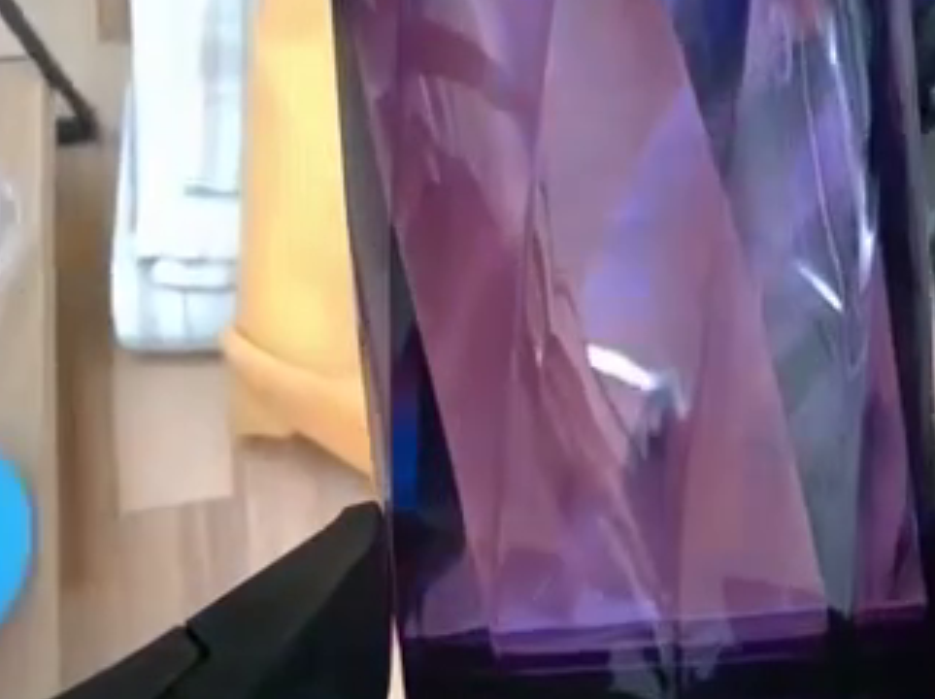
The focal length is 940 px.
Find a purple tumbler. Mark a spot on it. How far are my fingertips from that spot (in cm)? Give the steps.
Where the fingertips would meet: pixel (682, 544), depth ≈ 10.9 cm
Purple tumbler: pixel (624, 48), depth ≈ 8.6 cm
Ahead = object depth - fingertip depth = 8.6 - 10.9 = -2.3 cm
Right of the fingertips ≈ -0.7 cm
Down from the fingertips ≈ -4.9 cm
Total distance = sqrt(ahead^2 + right^2 + down^2) = sqrt((-2.3)^2 + (-0.7)^2 + (-4.9)^2) = 5.5 cm
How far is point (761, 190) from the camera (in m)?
0.087
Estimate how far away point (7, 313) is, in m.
0.324
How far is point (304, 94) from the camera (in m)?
0.359
